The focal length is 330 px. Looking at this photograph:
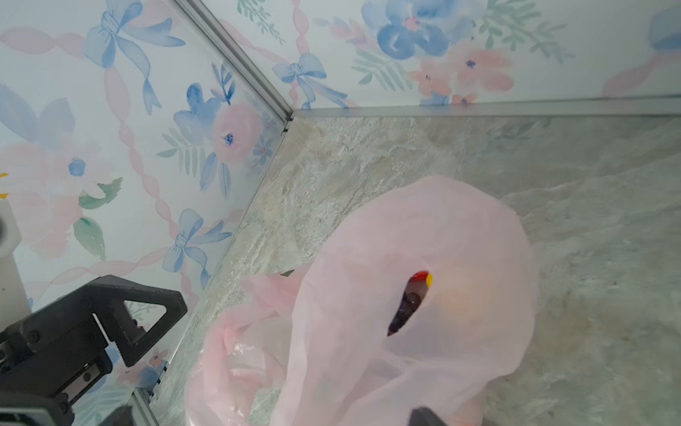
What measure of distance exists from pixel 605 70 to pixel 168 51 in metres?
0.672

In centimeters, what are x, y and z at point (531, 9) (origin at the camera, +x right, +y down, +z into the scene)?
(20.4, -21.0, 43.8)

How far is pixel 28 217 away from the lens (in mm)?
460

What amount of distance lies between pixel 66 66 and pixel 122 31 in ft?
0.388

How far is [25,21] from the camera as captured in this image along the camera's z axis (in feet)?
1.434

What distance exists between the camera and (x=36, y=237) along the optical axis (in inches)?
18.60

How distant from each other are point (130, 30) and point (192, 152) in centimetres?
23.5

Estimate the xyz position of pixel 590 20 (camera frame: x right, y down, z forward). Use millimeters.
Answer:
(254, -188, 428)

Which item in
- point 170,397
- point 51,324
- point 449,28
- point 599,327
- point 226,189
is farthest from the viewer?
point 226,189

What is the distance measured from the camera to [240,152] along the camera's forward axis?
788 millimetres

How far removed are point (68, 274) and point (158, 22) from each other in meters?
0.481

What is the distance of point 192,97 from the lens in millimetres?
669

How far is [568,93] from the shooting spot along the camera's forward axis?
0.509 m

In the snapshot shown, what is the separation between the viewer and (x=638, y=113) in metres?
0.460

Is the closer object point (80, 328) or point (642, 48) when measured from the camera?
point (80, 328)

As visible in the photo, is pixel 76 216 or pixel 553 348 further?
pixel 76 216

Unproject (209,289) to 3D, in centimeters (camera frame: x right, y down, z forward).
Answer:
(-29.8, 16.1, 68.8)

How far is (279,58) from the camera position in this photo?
69.0 centimetres

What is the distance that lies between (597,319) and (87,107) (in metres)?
0.759

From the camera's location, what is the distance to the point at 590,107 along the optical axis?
0.489 metres

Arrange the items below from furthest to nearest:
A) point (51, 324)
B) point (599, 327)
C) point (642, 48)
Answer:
point (642, 48), point (599, 327), point (51, 324)

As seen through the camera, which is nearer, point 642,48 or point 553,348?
point 553,348

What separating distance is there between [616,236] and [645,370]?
4.84 inches
